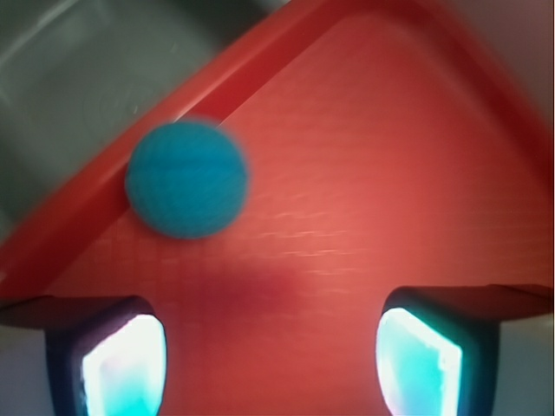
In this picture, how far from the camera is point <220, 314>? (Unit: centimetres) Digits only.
14.2

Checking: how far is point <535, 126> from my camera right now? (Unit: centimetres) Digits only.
18.2

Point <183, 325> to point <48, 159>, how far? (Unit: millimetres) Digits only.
110

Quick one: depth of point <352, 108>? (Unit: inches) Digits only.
6.6

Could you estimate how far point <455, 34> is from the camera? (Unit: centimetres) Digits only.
17.8

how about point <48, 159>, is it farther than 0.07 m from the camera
Yes.

